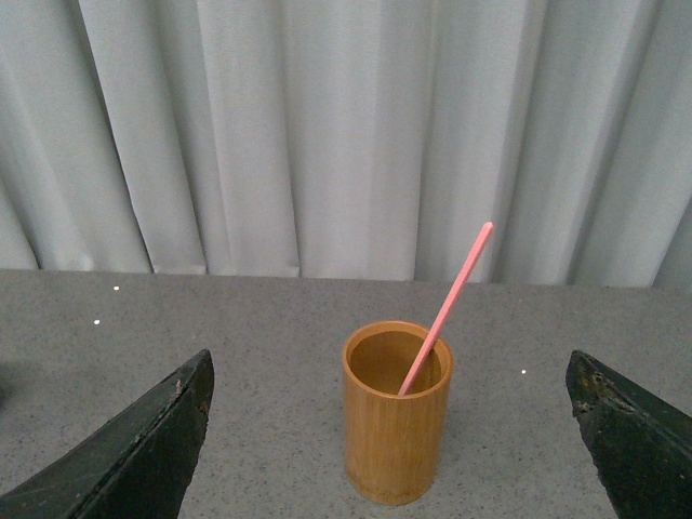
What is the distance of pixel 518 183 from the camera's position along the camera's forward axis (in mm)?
614

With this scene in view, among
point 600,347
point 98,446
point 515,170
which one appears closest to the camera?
point 98,446

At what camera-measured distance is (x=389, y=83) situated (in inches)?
19.34

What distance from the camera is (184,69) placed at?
0.523 m

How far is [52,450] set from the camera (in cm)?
39.7

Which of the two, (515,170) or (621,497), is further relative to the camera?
(515,170)

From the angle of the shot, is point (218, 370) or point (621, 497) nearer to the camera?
point (621, 497)

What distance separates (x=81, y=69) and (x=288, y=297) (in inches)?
14.82

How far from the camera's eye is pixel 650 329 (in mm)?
539

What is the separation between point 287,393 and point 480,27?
0.461m

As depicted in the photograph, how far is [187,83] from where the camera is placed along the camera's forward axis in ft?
1.742

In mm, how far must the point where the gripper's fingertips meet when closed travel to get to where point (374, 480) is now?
282

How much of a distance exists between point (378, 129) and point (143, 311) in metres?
0.388

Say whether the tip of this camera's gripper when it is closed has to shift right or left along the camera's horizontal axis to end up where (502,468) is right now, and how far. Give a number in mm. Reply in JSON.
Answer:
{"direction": "right", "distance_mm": 130}

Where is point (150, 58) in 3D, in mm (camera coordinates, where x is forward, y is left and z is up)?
(492, 226, 238)

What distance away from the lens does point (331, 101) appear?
0.525m

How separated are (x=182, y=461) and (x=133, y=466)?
17mm

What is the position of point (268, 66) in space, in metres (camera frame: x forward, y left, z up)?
(0.492, 0.089, 0.228)

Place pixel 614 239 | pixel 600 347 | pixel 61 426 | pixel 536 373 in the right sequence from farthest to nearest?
pixel 614 239 > pixel 600 347 > pixel 536 373 > pixel 61 426

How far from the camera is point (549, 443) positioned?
15.71 inches

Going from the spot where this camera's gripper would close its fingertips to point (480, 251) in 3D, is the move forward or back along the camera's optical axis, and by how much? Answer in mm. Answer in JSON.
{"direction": "forward", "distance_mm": 215}

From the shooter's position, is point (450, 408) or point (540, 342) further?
point (540, 342)

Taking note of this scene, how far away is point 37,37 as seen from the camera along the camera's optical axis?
0.483 m

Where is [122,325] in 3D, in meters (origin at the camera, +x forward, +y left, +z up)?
(0.549, 0.287, -0.079)

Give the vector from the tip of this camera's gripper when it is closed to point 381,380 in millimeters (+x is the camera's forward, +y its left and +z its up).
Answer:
(265, -22, -76)

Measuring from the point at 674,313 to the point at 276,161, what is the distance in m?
0.561

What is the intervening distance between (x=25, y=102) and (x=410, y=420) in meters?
0.587
